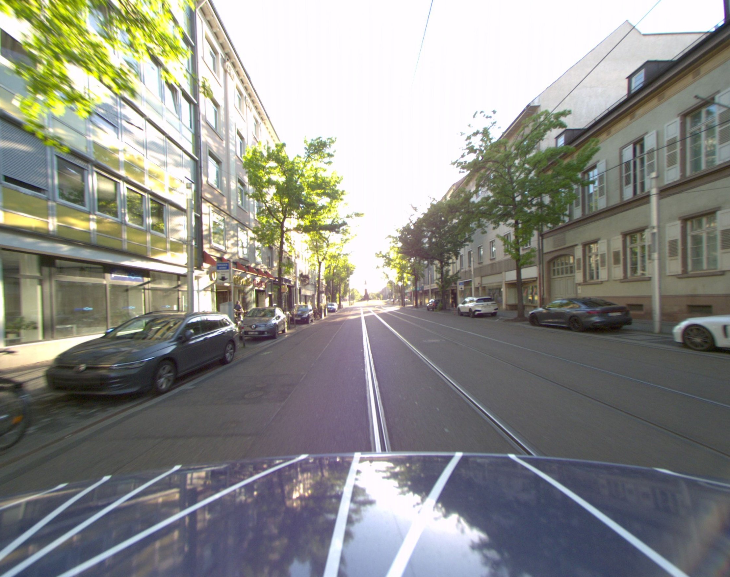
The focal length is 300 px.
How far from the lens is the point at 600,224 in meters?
18.0

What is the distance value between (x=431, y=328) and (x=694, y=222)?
12021 mm

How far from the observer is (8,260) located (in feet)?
27.8

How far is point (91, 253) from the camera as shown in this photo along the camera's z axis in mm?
9452

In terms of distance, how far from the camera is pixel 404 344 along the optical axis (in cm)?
1106

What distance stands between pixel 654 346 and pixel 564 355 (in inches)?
156

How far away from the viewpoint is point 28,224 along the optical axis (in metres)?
7.93

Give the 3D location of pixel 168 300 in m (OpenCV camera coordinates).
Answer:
(-10.80, 0.67, 16.17)

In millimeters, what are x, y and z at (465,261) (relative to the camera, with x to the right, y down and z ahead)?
(13290, -3539, 40500)

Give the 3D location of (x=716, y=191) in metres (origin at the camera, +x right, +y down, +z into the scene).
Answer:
(13.79, -3.77, 12.32)

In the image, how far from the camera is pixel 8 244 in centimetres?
721

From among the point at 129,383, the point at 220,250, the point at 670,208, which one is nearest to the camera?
the point at 129,383

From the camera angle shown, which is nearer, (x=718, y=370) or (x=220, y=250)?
(x=718, y=370)

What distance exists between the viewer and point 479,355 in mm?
8565

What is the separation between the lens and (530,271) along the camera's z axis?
2520 centimetres

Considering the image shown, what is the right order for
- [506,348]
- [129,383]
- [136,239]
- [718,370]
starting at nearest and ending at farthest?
[129,383], [718,370], [506,348], [136,239]

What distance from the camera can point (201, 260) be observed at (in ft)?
54.0

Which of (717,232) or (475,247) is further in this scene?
(475,247)

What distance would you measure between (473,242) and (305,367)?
29338 mm

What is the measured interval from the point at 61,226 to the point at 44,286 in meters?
1.87

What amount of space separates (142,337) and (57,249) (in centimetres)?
442

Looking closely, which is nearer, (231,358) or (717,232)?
(231,358)

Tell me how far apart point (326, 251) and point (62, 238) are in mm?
28307
